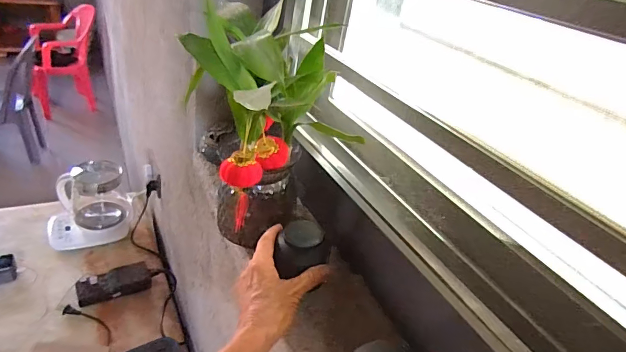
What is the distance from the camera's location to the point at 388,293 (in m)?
0.453

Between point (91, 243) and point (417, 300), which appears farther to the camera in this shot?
point (91, 243)

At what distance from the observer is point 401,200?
48.8 centimetres

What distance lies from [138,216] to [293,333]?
37.76 inches

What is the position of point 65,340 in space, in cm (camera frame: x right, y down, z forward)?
(-53.7, 35.7, 89.0)

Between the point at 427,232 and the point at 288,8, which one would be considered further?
the point at 288,8

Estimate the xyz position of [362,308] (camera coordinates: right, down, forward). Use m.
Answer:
(0.053, 0.143, 0.458)

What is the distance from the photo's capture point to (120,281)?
100.4 centimetres

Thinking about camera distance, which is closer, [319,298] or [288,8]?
[319,298]

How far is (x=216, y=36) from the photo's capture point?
396 mm

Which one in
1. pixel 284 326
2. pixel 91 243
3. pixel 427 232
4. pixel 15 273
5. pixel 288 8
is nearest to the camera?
pixel 284 326

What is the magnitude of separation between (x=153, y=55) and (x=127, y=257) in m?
0.568

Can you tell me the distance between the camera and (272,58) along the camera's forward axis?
39.3cm

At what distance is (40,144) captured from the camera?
7.110ft

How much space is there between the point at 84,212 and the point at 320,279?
3.135ft

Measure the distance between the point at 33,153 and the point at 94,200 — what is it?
1.284 metres

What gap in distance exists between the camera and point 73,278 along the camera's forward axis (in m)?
0.970

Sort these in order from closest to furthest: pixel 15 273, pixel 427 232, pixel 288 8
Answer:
pixel 427 232
pixel 288 8
pixel 15 273

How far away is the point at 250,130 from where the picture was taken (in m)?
0.441

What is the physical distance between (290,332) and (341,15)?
418 mm

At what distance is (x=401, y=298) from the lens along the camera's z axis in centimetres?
44.2

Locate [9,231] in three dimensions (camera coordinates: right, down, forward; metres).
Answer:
(-0.836, 0.153, 1.114)

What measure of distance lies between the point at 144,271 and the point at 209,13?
2.682ft
